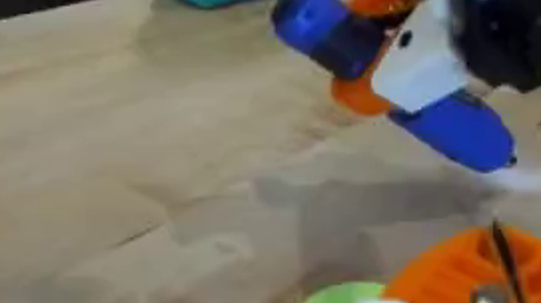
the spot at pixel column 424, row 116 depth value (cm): 44.6
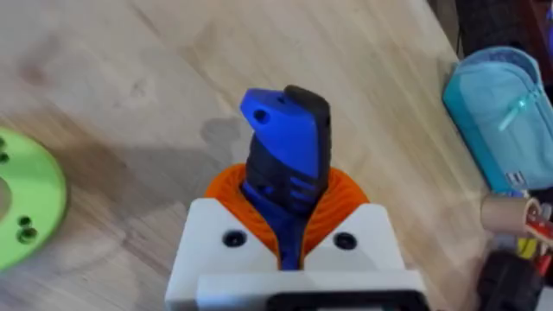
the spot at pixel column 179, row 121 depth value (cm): 26.5
